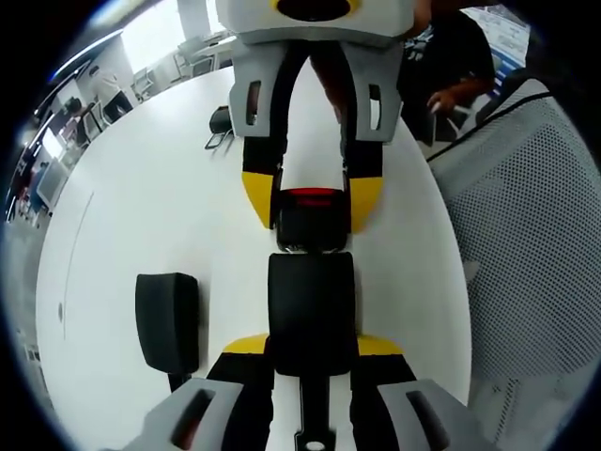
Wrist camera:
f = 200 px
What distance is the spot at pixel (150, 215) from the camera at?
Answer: Around 15.8 centimeters
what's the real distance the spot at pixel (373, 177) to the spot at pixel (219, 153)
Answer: Around 16.3 centimeters
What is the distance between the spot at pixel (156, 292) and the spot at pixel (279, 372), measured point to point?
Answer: Around 9.2 centimeters
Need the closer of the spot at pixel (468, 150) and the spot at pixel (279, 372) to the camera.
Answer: The spot at pixel (279, 372)
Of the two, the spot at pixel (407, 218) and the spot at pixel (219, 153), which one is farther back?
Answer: The spot at pixel (219, 153)
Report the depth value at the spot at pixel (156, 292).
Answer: Around 9.9 centimeters
